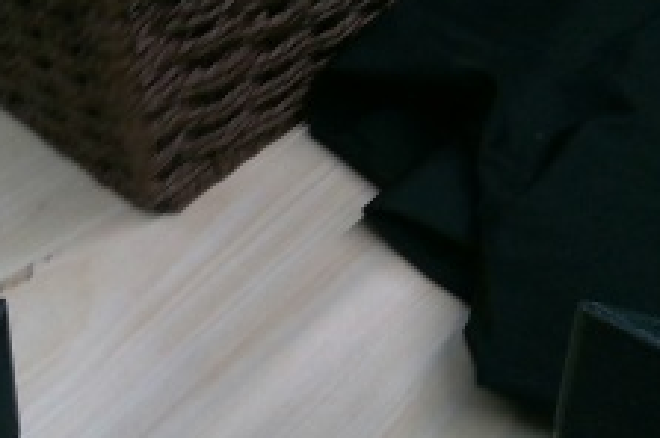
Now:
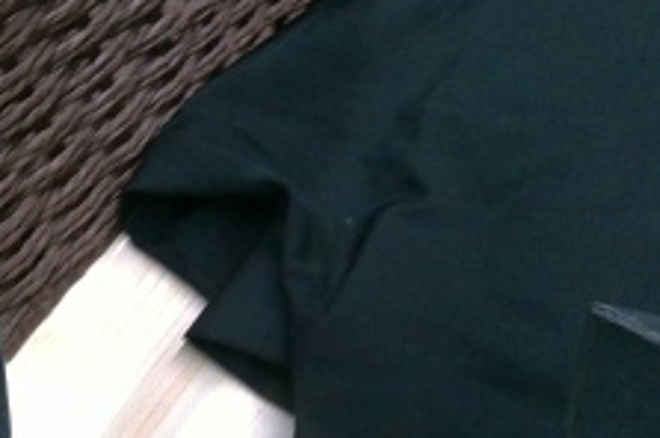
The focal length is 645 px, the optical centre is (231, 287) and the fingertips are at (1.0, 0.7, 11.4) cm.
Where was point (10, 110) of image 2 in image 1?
out of view
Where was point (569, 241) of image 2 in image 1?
out of view
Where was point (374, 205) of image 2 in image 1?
[568, 123]
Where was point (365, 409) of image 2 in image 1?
[562, 278]
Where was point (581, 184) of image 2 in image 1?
out of view
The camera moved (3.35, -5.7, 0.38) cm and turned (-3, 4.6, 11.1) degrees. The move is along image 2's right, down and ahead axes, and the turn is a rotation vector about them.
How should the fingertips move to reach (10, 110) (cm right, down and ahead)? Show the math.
Match in image 1: out of view, so can't triangulate
Estimated depth: about 17.2 cm
Right of the camera = (x - centre x) * depth / focal length = (10 - 231) * 17.2 / 645 = -5.9 cm
Down from the camera = (y - centre y) * depth / focal length = (110 - 287) * 17.2 / 645 = -4.7 cm
Offset = (right, down, depth) - fingertips = (-5.9, -4.7, 17.2) - (1.0, 0.7, 11.4) = (-6.9, -5.4, 5.8) cm
Between the fingers? no
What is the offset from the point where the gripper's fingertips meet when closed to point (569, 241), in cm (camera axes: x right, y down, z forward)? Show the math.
Match in image 1: out of view, so can't triangulate
Estimated depth: about 17.2 cm
Right of the camera = (x - centre x) * depth / focal length = (569 - 231) * 17.2 / 645 = 9.0 cm
Down from the camera = (y - centre y) * depth / focal length = (241 - 287) * 17.2 / 645 = -1.2 cm
Offset = (right, down, depth) - fingertips = (9.0, -1.2, 17.2) - (1.0, 0.7, 11.4) = (8.0, -1.9, 5.8) cm
Between the fingers? no
